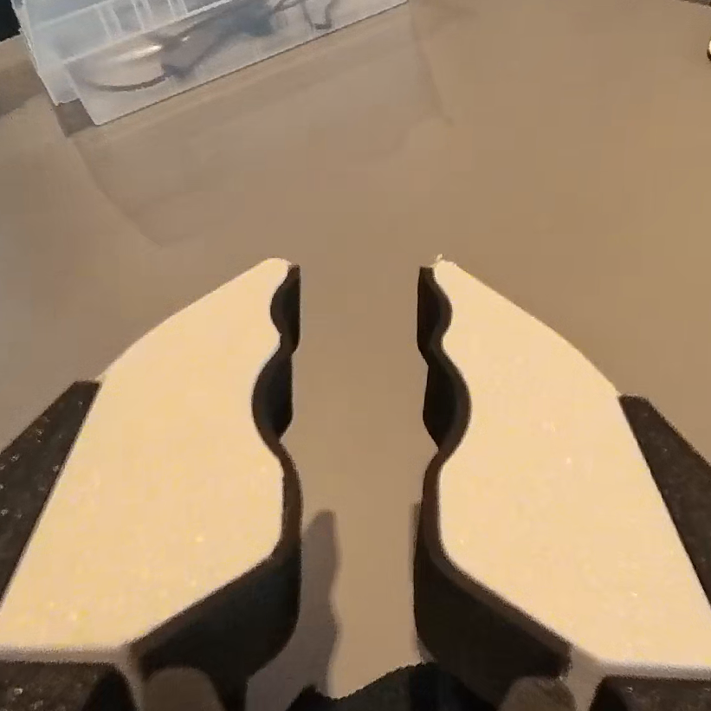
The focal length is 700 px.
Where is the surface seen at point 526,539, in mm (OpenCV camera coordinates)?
(19, 19, 76)

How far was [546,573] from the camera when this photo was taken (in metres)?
0.073

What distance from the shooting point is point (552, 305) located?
277 mm

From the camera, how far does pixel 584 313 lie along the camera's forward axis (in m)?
0.270

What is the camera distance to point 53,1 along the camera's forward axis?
0.427 m

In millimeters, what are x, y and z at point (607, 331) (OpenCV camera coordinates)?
(95, -11, 261)

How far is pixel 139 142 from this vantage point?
1.526 feet

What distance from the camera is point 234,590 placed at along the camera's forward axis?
7.0 centimetres

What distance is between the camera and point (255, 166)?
40.8 cm

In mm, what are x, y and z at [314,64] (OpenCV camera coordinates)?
(-29, -215, 494)

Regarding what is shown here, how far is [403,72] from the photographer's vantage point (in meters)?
0.453

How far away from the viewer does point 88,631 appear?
0.066 m
